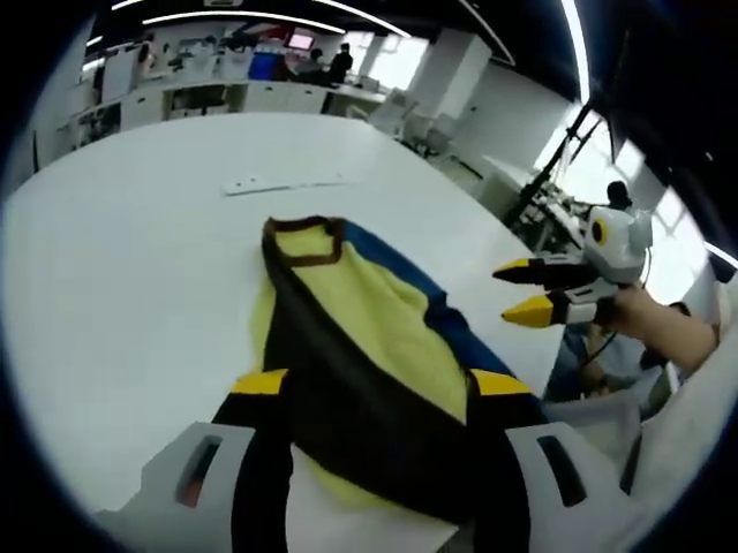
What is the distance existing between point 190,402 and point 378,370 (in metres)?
0.196

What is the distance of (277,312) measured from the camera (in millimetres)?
224

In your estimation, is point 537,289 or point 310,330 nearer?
point 310,330

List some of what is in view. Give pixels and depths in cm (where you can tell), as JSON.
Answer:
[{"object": "white table", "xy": [138, 265]}, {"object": "garment", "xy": [346, 334], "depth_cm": 25.9}]

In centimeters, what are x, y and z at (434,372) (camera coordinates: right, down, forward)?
(6.0, 11.1, 24.5)

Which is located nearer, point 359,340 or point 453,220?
point 359,340

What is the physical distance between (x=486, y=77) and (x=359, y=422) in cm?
551.7

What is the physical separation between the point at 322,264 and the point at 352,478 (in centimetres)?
25.0

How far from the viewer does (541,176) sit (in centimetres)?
74.1

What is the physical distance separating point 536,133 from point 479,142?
1.209 m

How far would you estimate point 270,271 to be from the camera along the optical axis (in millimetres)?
256

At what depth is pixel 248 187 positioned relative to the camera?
15.14 inches

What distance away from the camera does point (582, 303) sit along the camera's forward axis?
6.51 inches

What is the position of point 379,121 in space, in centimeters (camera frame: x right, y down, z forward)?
(1.2, -141.5, 201.8)

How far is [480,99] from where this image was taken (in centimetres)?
365.7

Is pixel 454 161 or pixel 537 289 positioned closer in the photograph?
pixel 537 289

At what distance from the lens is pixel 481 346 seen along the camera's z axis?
30.7cm

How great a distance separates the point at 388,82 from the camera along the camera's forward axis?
433.6 centimetres
